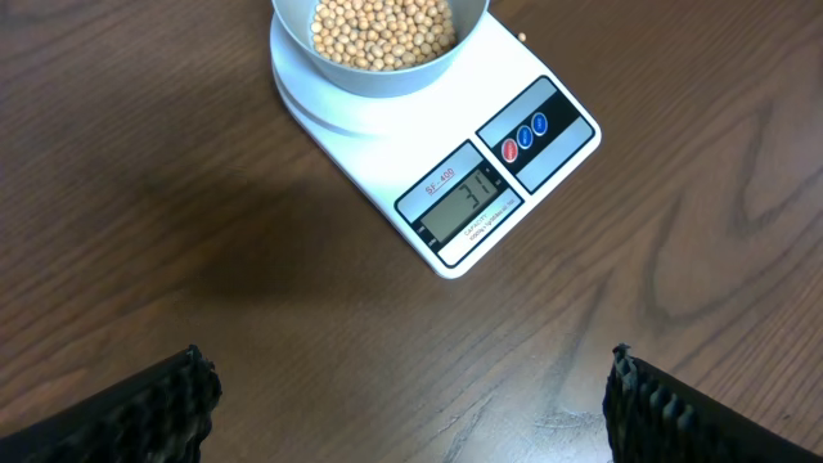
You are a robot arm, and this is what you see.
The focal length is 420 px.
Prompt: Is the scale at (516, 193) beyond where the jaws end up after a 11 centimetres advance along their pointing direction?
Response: Yes

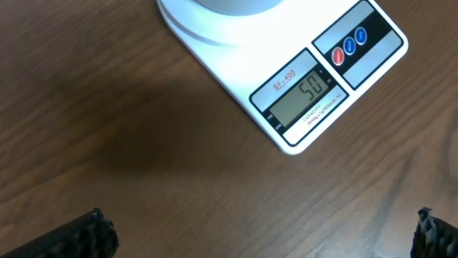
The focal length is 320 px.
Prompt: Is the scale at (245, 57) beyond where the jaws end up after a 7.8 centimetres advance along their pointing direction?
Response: Yes

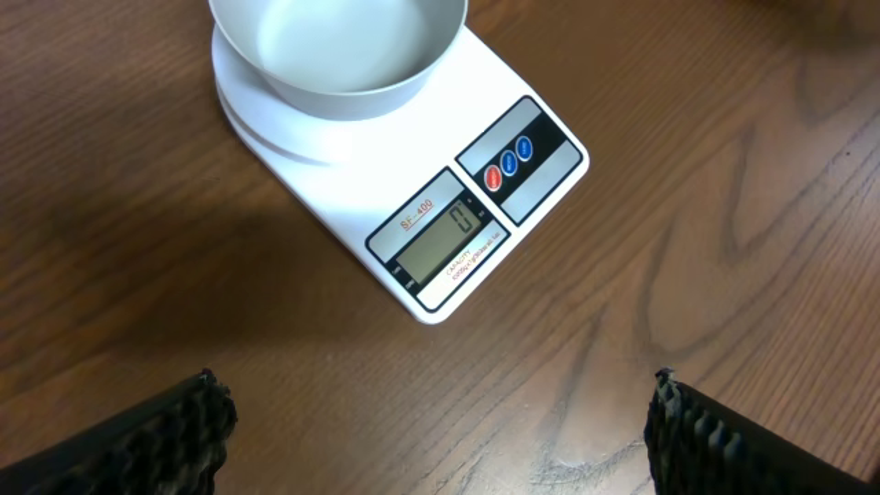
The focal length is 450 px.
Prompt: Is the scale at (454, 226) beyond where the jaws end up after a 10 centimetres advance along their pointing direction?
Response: Yes

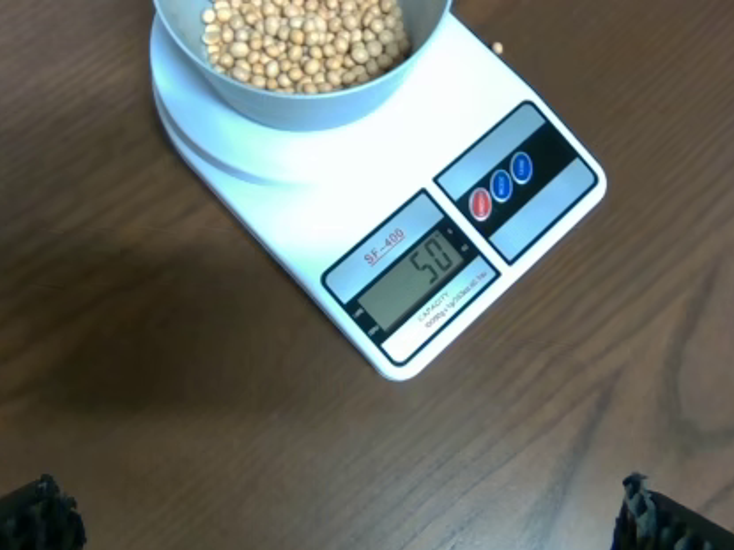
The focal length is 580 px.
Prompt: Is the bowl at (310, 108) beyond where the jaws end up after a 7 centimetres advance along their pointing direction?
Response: Yes

